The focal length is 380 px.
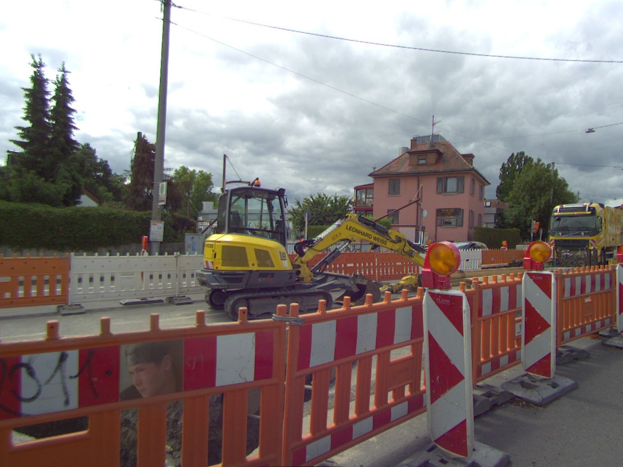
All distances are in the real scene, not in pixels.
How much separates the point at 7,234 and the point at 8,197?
1.70 metres

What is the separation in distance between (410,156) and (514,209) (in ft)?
54.6

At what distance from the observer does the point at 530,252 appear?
1722 centimetres

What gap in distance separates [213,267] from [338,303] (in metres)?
2.94

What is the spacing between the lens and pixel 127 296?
8333 millimetres

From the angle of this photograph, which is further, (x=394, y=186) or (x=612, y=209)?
(x=394, y=186)

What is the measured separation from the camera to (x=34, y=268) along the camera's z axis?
733 cm

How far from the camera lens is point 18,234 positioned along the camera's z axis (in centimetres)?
1397

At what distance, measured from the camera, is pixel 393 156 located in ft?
131

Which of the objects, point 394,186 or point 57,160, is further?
point 394,186

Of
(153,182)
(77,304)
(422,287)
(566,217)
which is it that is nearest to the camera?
(422,287)

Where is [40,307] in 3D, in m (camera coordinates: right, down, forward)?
(-5.49, 1.45, 7.65)

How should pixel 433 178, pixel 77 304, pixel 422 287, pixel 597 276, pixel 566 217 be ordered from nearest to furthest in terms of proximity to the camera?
1. pixel 422 287
2. pixel 597 276
3. pixel 77 304
4. pixel 566 217
5. pixel 433 178

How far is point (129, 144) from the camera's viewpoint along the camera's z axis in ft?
61.6

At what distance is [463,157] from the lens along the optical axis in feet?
116

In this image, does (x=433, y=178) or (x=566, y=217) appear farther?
(x=433, y=178)

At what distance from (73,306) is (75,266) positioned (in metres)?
0.80

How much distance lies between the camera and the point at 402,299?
853 cm

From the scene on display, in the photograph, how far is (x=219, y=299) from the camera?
8.08m

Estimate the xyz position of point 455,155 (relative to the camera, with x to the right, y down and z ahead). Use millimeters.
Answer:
(13434, -7057, 36201)

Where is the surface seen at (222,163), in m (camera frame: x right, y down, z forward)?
(-4.50, -3.39, 19.24)

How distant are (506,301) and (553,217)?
24.5 meters

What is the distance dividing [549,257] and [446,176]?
18508mm
